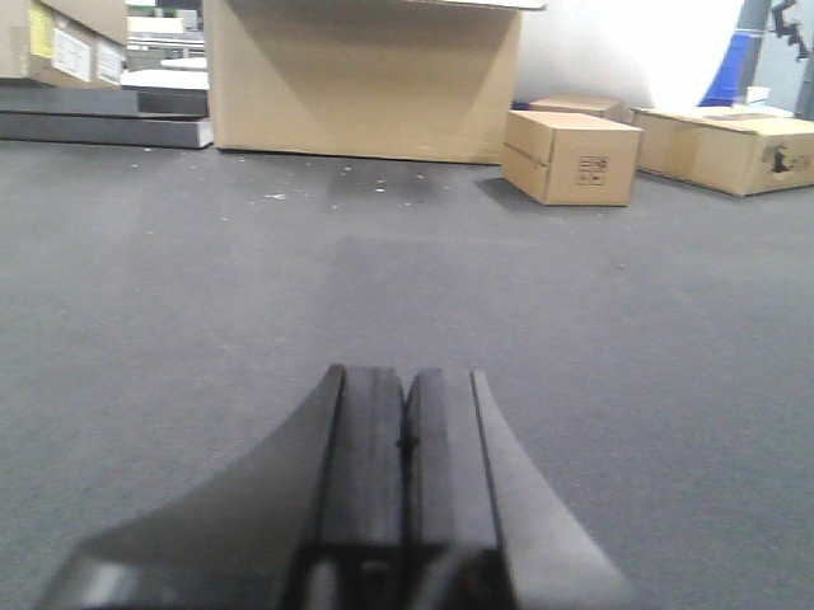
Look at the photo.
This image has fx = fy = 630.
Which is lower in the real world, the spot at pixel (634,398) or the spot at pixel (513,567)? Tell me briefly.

The one that's lower is the spot at pixel (634,398).

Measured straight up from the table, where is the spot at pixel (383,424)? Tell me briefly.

Measured up from the table, the spot at pixel (383,424) is at 5.7 inches.

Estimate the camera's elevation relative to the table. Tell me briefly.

The lens's height over the table is 8.1 inches.

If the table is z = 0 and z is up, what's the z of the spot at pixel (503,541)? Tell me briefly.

The spot at pixel (503,541) is 5.9 inches above the table.

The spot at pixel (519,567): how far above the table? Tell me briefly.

The spot at pixel (519,567) is 6.0 inches above the table.

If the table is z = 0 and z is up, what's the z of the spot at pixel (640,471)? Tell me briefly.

The spot at pixel (640,471) is 0.0 inches above the table.

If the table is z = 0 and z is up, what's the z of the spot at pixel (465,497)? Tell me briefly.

Relative to the table, the height of the spot at pixel (465,497) is 5.8 inches.

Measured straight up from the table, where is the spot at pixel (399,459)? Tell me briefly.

The spot at pixel (399,459) is 5.7 inches above the table.

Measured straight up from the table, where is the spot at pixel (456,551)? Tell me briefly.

The spot at pixel (456,551) is 5.8 inches above the table.

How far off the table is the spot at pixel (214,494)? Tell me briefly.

Relative to the table, the height of the spot at pixel (214,494) is 5.9 inches.

